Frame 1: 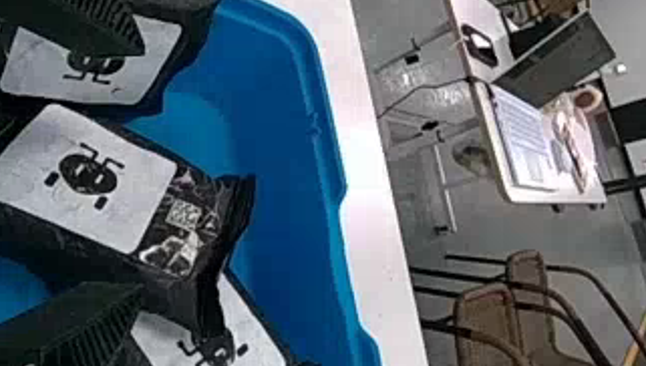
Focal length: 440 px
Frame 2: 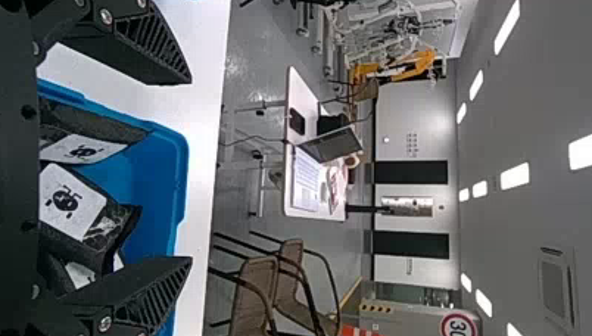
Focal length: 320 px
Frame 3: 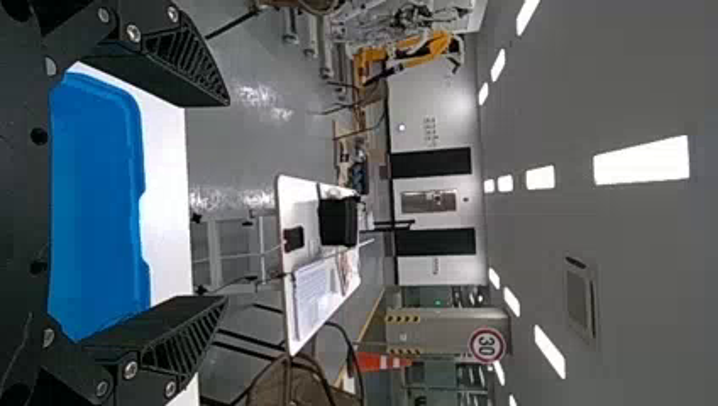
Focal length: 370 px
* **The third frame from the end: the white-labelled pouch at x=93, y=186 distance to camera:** 7.3 inches
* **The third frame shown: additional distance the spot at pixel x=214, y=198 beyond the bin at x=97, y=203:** 64.9 inches
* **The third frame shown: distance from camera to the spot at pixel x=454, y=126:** 378.2 inches
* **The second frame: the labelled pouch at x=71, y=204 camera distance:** 13.2 inches
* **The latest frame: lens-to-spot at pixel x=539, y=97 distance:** 194.8 inches
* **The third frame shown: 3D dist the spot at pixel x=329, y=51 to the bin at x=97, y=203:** 168.2 inches
